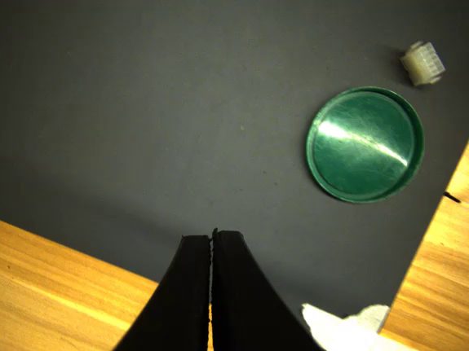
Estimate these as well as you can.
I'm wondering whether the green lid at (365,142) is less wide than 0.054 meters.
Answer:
No
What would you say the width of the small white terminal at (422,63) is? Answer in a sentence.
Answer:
The small white terminal at (422,63) has a width of 0.025 meters.
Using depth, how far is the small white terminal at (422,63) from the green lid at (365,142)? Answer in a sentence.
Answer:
Taking depth into account, the small white terminal at (422,63) and the green lid at (365,142) are 0.062 meters apart.
